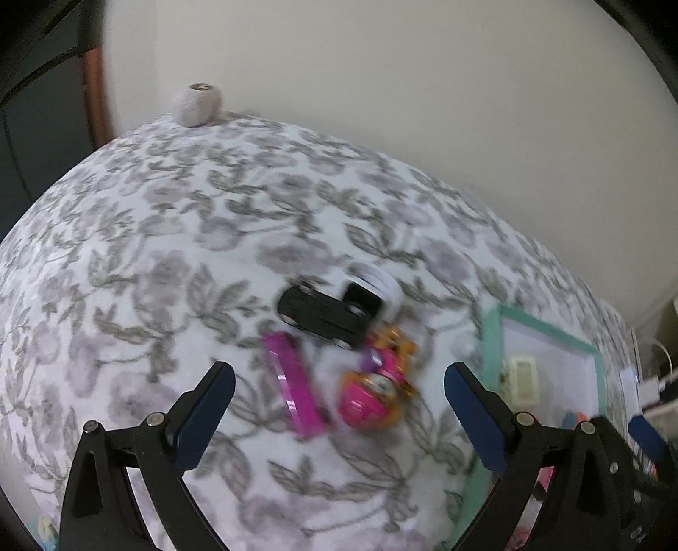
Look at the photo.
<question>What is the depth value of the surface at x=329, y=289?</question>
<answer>Roughly 23.6 cm from the viewpoint.</answer>
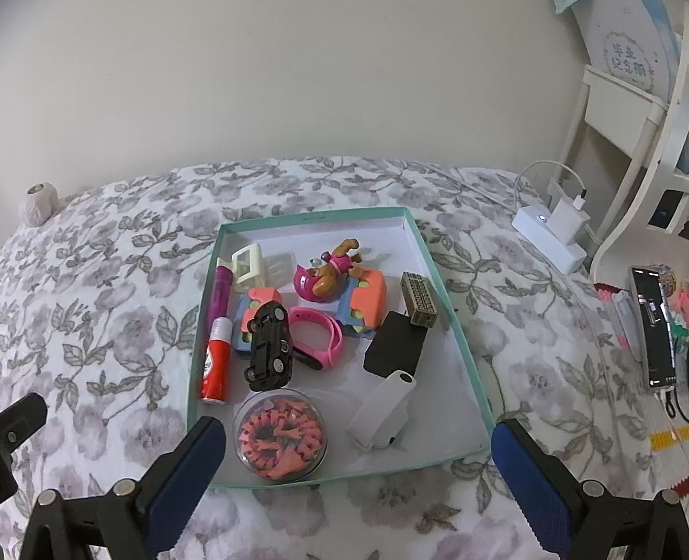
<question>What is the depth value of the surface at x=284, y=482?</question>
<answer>Roughly 18.6 cm from the viewpoint.</answer>
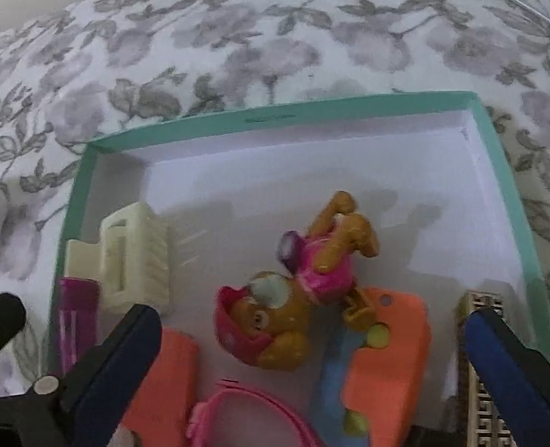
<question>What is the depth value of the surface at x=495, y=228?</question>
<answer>Roughly 16.6 cm from the viewpoint.</answer>
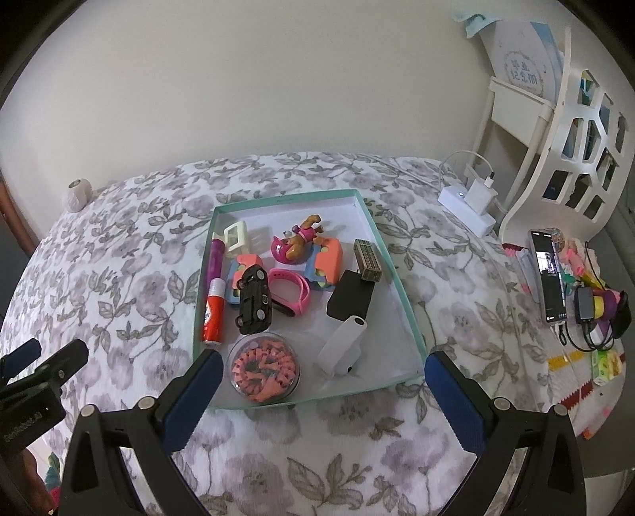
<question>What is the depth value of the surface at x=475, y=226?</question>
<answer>Roughly 36.5 cm from the viewpoint.</answer>
